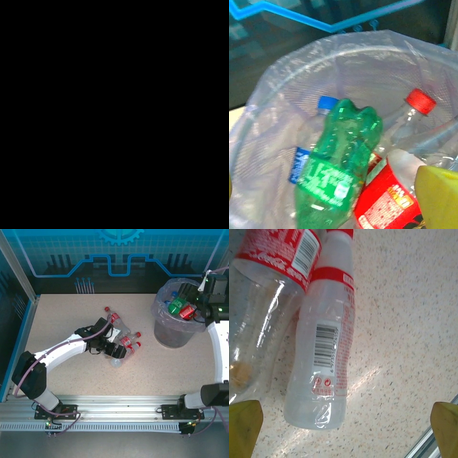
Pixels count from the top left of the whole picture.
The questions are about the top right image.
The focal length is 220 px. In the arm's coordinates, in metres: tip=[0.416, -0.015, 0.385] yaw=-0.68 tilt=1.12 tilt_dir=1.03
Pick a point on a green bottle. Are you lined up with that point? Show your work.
Green bottle: at (338, 172)
Going straight down, the gripper lands at: (367, 220)
Offset right in the picture ≈ -0.015 m
Offset up in the picture ≈ 0.035 m
Picture right, in the arm's axes = (cos(yaw), sin(yaw)) = (cos(-0.68), sin(-0.68)) = (0.778, -0.629)
Picture up, in the arm's axes = (-sin(yaw), cos(yaw)) = (0.629, 0.778)
Move = offset right · picture right + offset up · picture up = -0.015 · (0.778, -0.629) + 0.035 · (0.629, 0.778) = (0.010, 0.037) m
Target = tip + move = (0.416, -0.015) + (0.010, 0.037) = (0.426, 0.022) m
Length of the move = √(0.010² + 0.037²) = 0.038 m
Lined up (within 0.02 m)? 0.038 ≥ 0.02, so no
